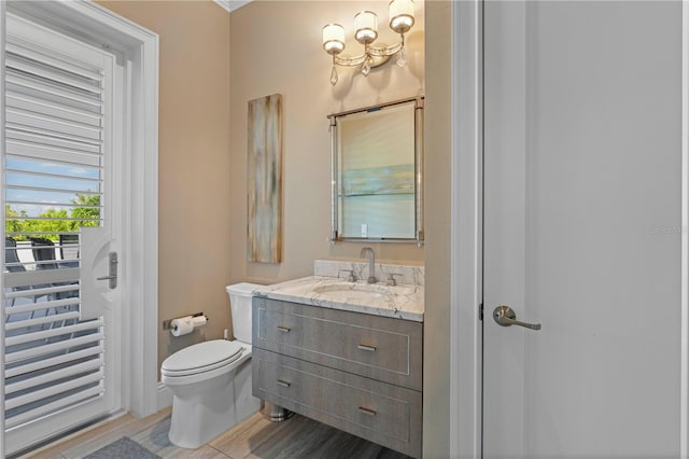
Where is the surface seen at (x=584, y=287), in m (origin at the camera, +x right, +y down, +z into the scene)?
(0.66, 0.16, 0.95)

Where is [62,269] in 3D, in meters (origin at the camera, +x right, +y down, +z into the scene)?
(-1.53, 0.22, 1.88)

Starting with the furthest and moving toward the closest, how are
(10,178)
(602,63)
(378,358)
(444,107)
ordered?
(10,178), (378,358), (444,107), (602,63)

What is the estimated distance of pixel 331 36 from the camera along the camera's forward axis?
2.11m

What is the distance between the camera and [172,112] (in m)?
2.29

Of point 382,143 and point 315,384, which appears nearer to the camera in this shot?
point 315,384

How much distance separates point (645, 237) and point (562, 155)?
29cm

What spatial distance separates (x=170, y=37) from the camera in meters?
2.27

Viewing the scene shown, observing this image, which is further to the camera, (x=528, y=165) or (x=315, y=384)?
(x=315, y=384)

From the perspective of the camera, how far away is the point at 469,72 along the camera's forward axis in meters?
1.11

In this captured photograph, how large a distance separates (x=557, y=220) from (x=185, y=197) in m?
2.23

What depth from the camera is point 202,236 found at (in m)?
2.53

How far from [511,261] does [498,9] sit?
0.79 meters

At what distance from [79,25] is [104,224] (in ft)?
3.63

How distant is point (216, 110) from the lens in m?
2.62

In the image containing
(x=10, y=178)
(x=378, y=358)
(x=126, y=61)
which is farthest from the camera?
(x=126, y=61)

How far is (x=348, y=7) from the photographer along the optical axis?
217cm

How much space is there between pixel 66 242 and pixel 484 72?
220 cm

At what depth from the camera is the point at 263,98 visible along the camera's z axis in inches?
100.0

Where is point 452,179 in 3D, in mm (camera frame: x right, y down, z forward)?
(359, -166, 1145)

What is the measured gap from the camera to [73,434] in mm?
1913

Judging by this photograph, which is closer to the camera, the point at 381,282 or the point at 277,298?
the point at 277,298

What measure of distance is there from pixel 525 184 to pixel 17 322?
2.33 metres
